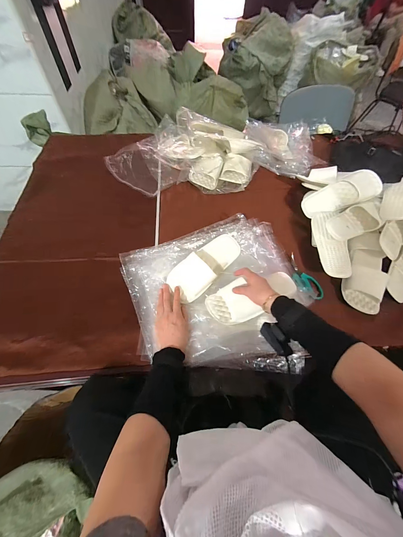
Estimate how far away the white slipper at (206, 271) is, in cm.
59.7
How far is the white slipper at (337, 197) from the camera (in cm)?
70.6
